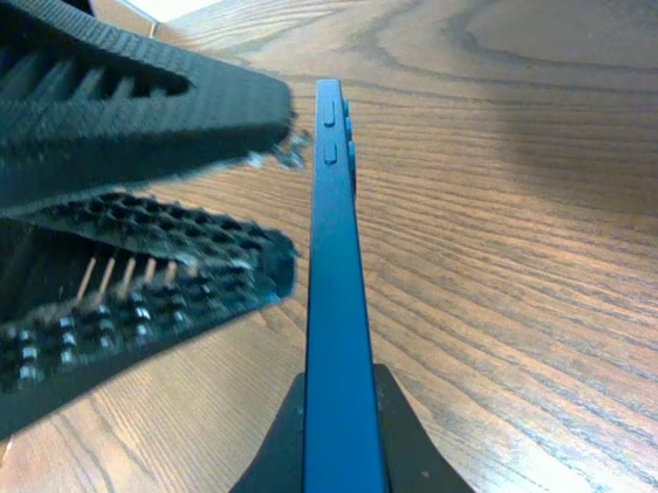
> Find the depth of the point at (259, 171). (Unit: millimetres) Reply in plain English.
The depth of the point at (259, 171) is 422 millimetres.
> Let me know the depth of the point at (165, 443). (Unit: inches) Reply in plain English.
The point at (165, 443) lies at roughly 16.4 inches from the camera.
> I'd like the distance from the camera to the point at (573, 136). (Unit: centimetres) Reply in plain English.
Relative to the camera, the point at (573, 136) sits at a depth of 23.6 centimetres.
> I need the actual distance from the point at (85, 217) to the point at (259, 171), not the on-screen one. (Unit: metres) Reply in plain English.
The point at (259, 171) lies at a distance from the point at (85, 217) of about 0.324 metres.
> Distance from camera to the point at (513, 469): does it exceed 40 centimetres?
No.
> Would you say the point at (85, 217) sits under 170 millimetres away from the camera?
Yes.
